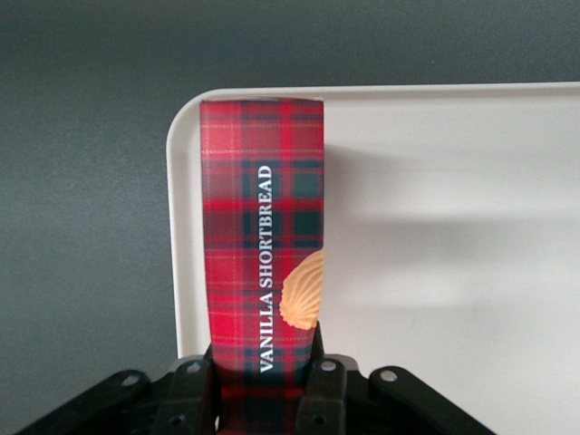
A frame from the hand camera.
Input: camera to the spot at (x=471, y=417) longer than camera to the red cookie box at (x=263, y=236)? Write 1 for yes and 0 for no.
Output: 0
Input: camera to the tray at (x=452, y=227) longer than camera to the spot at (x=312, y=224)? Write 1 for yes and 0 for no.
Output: 1
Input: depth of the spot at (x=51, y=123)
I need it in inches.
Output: about 8.3 in
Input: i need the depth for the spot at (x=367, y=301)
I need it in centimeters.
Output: about 22.1 cm
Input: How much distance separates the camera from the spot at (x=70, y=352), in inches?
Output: about 8.7 in
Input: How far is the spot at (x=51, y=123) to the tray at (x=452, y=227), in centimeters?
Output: about 25.4 cm
